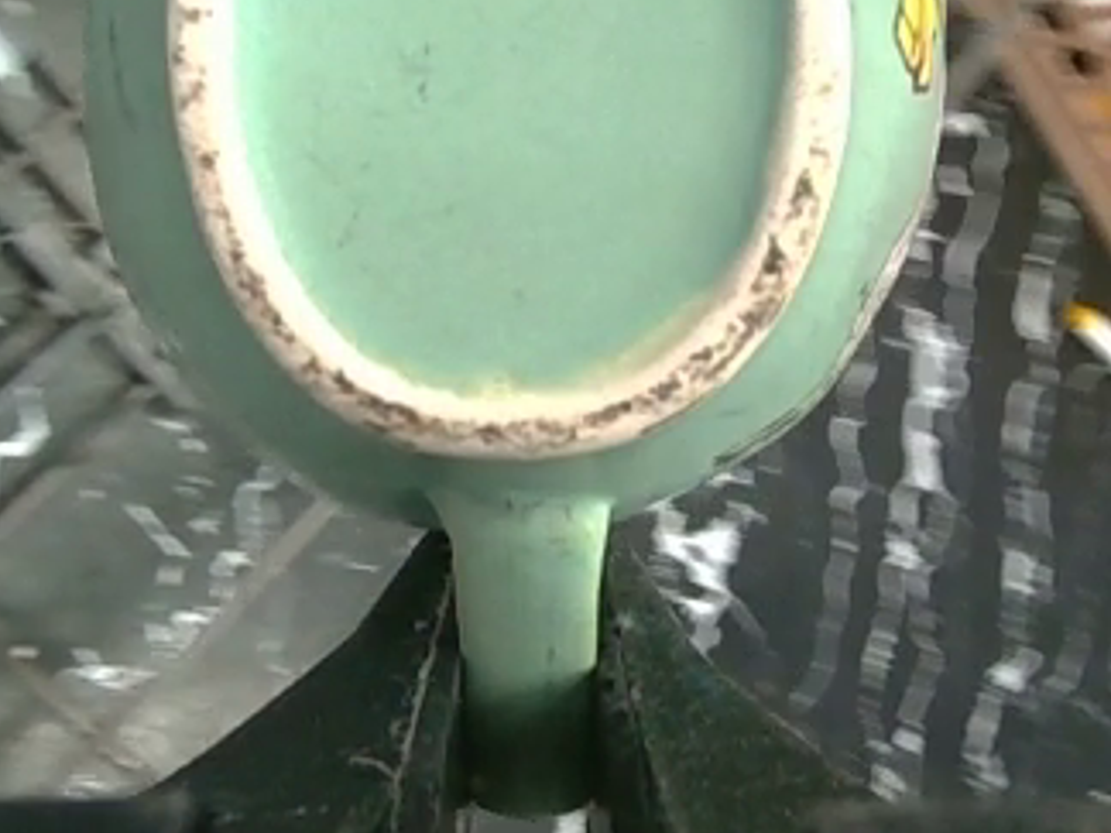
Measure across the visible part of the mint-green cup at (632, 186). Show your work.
True span ≈ 6.8 cm
Endpoints: (97, 186), (927, 186)
Span in the image = 927 − 97 = 830 px
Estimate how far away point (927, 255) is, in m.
0.469
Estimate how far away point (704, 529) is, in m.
0.422
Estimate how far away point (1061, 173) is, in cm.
50.7
